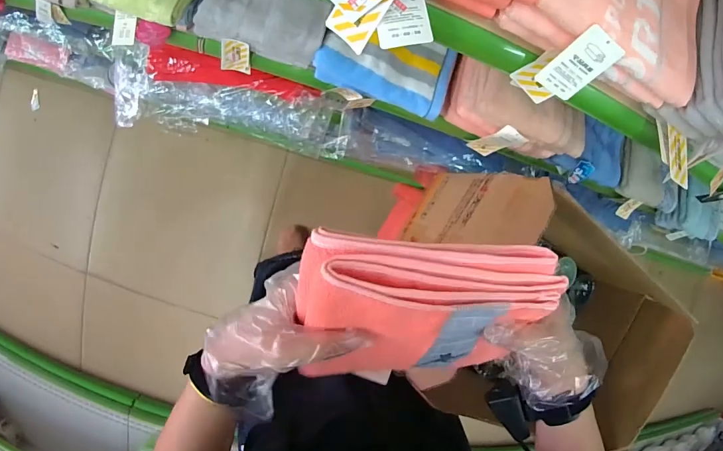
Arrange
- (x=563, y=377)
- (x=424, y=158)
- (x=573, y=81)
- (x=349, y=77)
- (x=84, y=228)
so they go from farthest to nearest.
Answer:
(x=84, y=228) > (x=424, y=158) > (x=349, y=77) > (x=563, y=377) > (x=573, y=81)

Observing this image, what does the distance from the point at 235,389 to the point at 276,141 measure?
2.191 ft

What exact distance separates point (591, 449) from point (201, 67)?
0.859m

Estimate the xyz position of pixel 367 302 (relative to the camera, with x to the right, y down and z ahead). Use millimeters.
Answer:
(4, 47, 249)

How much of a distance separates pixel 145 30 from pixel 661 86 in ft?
2.138

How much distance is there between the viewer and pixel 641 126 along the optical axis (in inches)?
14.13

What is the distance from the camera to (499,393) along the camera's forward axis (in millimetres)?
366

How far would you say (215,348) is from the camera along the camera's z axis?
302mm

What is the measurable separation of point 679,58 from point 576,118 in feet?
0.850

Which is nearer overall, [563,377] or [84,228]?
[563,377]

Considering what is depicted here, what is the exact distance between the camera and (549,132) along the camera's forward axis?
19.38 inches

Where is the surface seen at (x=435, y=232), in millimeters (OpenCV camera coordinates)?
(135, 14, 748)

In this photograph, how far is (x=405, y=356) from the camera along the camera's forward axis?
0.314 meters

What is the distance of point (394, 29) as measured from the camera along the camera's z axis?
26.5cm

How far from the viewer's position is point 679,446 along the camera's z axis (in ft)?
5.343

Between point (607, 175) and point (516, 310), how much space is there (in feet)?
1.744

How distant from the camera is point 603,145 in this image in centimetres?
63.4

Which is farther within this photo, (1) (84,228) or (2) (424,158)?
(1) (84,228)

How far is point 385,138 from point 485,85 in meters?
0.392

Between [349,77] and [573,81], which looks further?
[349,77]

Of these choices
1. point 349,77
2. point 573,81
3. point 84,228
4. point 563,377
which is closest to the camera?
point 573,81

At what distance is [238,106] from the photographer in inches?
31.19

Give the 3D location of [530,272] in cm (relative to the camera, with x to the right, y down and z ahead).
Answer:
(11.4, 3.5, 26.3)
